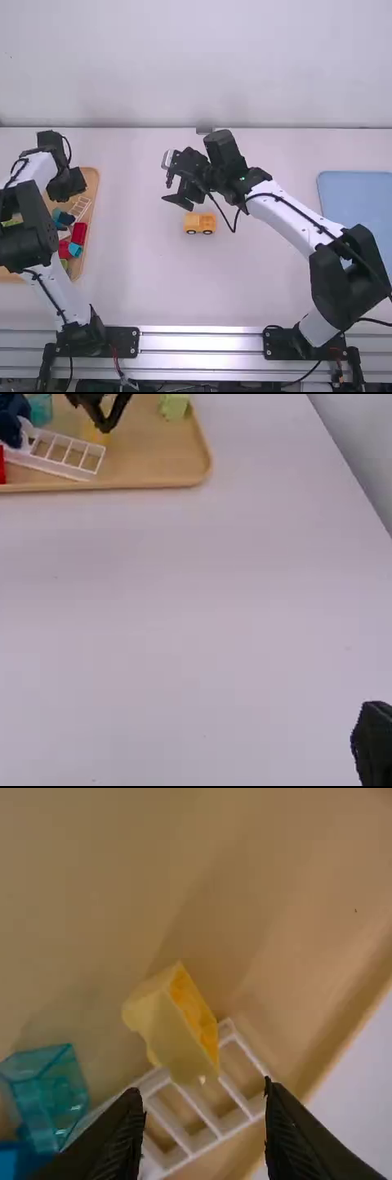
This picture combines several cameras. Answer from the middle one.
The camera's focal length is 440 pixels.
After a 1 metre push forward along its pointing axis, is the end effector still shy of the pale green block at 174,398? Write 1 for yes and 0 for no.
0
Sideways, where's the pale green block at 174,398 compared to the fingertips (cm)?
2.6 centimetres to the right
